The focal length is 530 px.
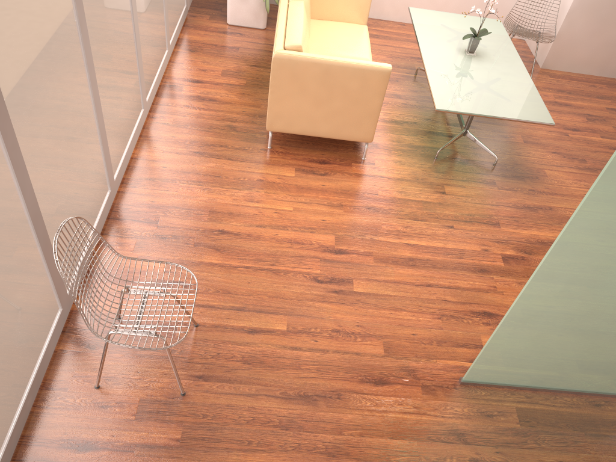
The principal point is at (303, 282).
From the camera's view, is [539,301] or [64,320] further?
[64,320]

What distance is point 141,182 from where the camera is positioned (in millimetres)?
3857

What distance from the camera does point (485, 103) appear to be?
4.12 m

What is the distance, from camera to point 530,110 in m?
4.13

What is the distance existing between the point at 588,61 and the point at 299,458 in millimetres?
5640

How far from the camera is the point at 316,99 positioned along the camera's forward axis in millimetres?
3980

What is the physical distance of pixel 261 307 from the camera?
3246 mm

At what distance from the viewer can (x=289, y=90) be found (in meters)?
3.93

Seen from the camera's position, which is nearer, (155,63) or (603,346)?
(603,346)

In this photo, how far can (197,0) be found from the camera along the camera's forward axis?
19.7ft

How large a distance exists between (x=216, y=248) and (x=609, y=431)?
2584mm

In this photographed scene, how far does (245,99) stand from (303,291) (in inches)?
88.9

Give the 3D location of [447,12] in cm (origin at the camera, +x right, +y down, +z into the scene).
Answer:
(141, -265, 522)

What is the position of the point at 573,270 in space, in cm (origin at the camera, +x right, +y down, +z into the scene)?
(118, -5, 233)

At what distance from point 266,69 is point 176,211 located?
2217mm

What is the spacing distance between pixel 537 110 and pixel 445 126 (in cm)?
92

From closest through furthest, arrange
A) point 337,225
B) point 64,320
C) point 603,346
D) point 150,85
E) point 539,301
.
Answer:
point 539,301, point 603,346, point 64,320, point 337,225, point 150,85

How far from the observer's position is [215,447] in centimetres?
263

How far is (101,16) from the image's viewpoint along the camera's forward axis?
10.2ft

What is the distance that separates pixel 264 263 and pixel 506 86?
2573mm

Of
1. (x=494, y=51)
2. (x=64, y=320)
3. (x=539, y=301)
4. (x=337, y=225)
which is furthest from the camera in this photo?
(x=494, y=51)

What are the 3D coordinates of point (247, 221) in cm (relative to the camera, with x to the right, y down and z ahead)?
(-40, -43, 373)

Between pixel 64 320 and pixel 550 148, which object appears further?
pixel 550 148
